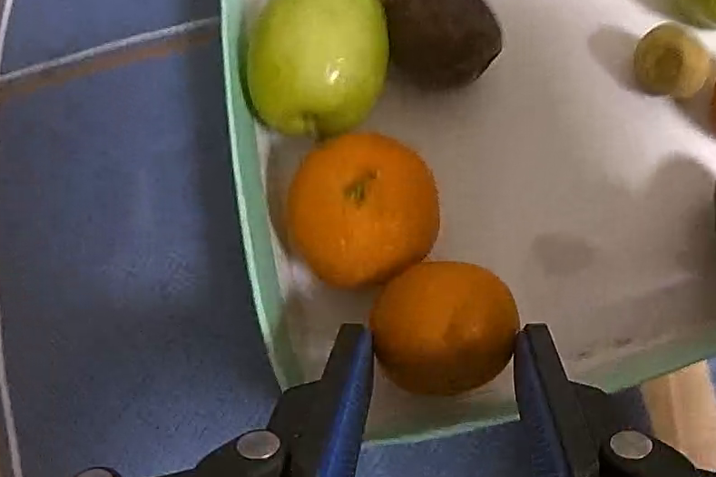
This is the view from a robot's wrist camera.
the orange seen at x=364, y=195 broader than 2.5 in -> No.
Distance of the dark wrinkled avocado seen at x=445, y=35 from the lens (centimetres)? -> 14.8 cm.
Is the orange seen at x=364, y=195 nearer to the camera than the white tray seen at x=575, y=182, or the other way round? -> The orange.
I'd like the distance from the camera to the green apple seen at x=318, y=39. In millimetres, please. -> 132 mm.
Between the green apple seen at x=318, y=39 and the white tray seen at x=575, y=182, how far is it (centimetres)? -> 8.7 cm.
